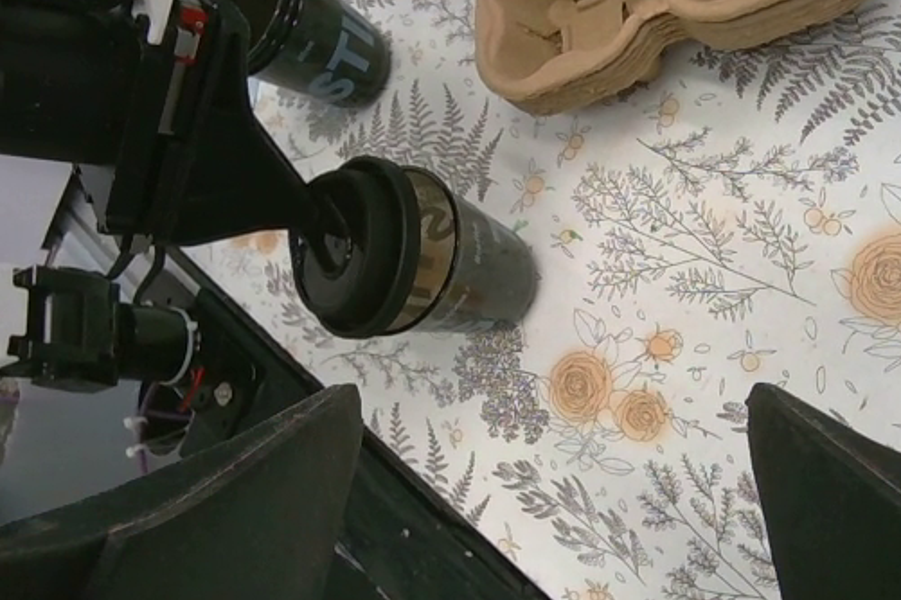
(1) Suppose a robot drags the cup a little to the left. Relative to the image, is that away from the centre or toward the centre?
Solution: Away from the centre
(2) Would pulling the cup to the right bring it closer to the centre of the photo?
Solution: Yes
